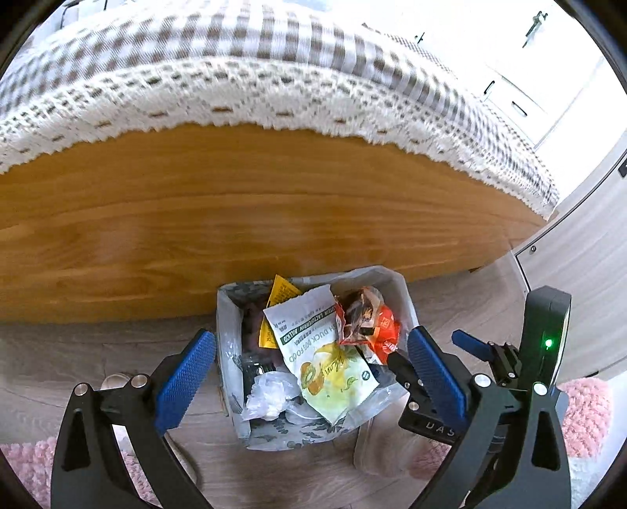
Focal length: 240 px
Q1. Depth check: is point (325, 382) in front of point (453, 141) from the camera's point of view? Write 1 for yes and 0 for no.
A1. 0

Q2. Looking at this photo, is the lined bin at (231, 352) farther from the camera than point (337, 351)? Write 1 for yes and 0 for no.
A2. 0

Q3. Which one is more distant from the lens: point (154, 269) or point (330, 282)? Reply in plain English.
A3. It would be point (330, 282).

Q4. Camera distance of point (265, 234)? Reply in plain English.
A4. That's 7.8 inches.

Q5. From this vantage point, how far off is point (506, 350)? Reply in plain English.
A5. 6.9 inches from the camera.

Q6. What's the spatial distance between point (265, 234) and the lined bin at (231, 352)? Reply in plain English.
A6. About 5.4 inches apart.

